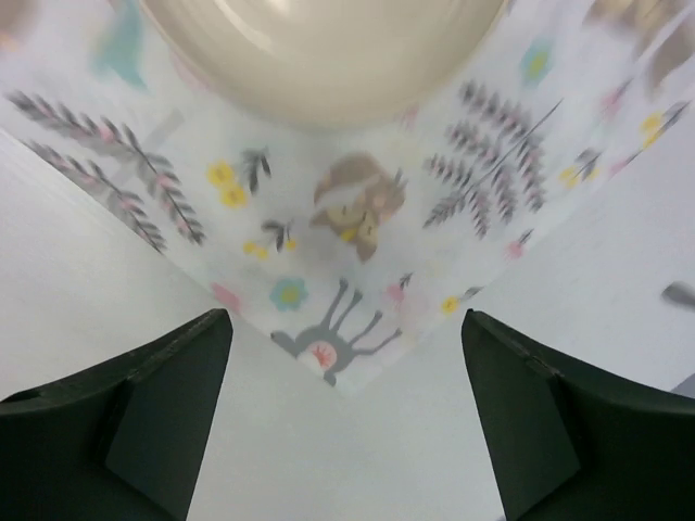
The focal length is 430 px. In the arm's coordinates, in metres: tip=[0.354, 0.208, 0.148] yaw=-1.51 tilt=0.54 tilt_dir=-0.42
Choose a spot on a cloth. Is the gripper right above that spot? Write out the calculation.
Cloth: at (348, 217)
Going straight down, the gripper lands at: (289, 213)
Gap right in the picture ≈ 0.038 m
Gap up in the picture ≈ -0.006 m
Picture right, in the arm's axes = (cos(yaw), sin(yaw)) = (cos(-1.51), sin(-1.51)) = (0.061, -0.998)
Picture up, in the arm's axes = (-sin(yaw), cos(yaw)) = (0.998, 0.061)
Move = gap right × picture right + gap up × picture up = 0.038 × (0.061, -0.998) + (-0.006) × (0.998, 0.061) = (-0.004, -0.038) m
Target = tip + move = (0.354, 0.208) + (-0.004, -0.038) = (0.350, 0.170) m
Length of the move = √((-0.004)² + (-0.038)²) = 0.038 m
Lined up (within 0.02 m)? 0.038 ≥ 0.02, so no
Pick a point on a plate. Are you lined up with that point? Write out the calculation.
Plate: at (325, 54)
Going straight down, the gripper lands at: (289, 213)
Gap right in the picture ≈ 0.024 m
Gap up in the picture ≈ 0.092 m
Picture right, in the arm's axes = (cos(yaw), sin(yaw)) = (cos(-1.51), sin(-1.51)) = (0.061, -0.998)
Picture up, in the arm's axes = (-sin(yaw), cos(yaw)) = (0.998, 0.061)
Move = gap right × picture right + gap up × picture up = 0.024 × (0.061, -0.998) + 0.092 × (0.998, 0.061) = (0.093, -0.018) m
Target = tip + move = (0.354, 0.208) + (0.093, -0.018) = (0.447, 0.190) m
Length of the move = √(0.093² + (-0.018)²) = 0.095 m
Lined up (within 0.02 m)? 0.095 ≥ 0.02, so no
